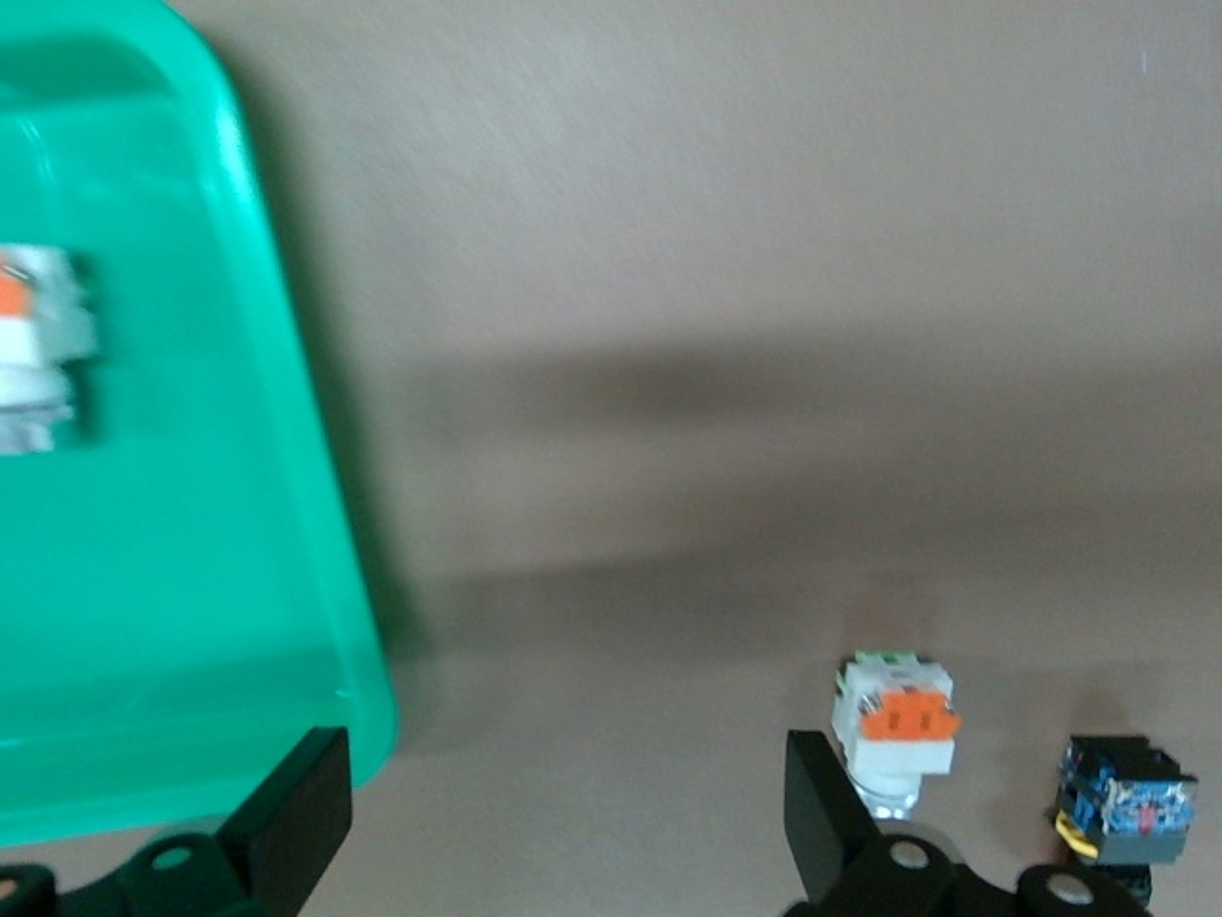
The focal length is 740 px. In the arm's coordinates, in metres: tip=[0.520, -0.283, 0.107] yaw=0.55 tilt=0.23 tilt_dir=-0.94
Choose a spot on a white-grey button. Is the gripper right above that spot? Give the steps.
White-grey button: at (896, 723)
Going straight down, the gripper lands at: (581, 542)
Gap right in the image ≈ 0.111 m
Gap up in the image ≈ -0.062 m
Image right, in the arm's axes = (cos(yaw), sin(yaw)) = (cos(0.55), sin(0.55)) = (0.853, 0.523)
Image up, in the arm's axes = (-sin(yaw), cos(yaw)) = (-0.523, 0.853)
Move = gap right × image right + gap up × image up = 0.111 × (0.853, 0.523) + (-0.062) × (-0.523, 0.853) = (0.127, 0.005) m
Goal = tip + move = (0.520, -0.283) + (0.127, 0.005) = (0.647, -0.278) m
Distance to move = √(0.127² + 0.005²) = 0.127 m
Lined up (within 0.02 m)? 0.127 ≥ 0.02, so no
